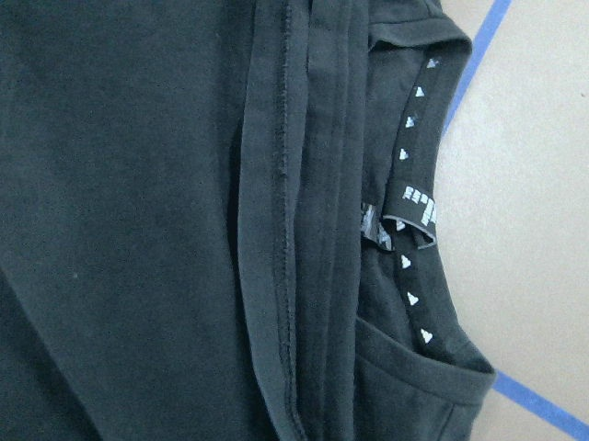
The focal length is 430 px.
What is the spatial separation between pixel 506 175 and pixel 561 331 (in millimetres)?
91

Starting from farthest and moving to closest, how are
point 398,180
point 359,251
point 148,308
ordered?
point 398,180, point 359,251, point 148,308

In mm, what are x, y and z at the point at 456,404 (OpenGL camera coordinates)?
(74, -86, -196)

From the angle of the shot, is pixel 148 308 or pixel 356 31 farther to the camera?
pixel 356 31

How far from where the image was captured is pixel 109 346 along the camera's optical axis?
0.564ft

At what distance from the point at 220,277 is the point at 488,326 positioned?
0.143 m

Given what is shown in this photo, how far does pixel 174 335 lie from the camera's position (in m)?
0.179

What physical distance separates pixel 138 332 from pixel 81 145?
86 millimetres

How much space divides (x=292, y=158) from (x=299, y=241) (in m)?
0.040

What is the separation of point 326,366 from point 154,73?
0.157m

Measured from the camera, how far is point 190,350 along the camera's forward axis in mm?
179

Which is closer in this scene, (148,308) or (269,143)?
(148,308)

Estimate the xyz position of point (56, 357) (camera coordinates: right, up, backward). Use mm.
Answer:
(-95, -55, -168)

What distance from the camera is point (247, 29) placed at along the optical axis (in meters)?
0.222

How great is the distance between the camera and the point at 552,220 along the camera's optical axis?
245 mm

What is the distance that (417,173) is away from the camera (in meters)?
0.228

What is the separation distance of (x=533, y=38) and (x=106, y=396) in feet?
1.022

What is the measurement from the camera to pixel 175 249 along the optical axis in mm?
187

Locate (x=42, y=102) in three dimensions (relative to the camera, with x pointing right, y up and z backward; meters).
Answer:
(-0.113, 0.052, -0.189)

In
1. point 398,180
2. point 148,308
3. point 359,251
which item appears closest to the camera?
point 148,308

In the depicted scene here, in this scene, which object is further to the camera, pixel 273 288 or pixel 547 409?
pixel 547 409

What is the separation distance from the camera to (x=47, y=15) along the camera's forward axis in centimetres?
20.0

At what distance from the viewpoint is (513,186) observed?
24.5 centimetres
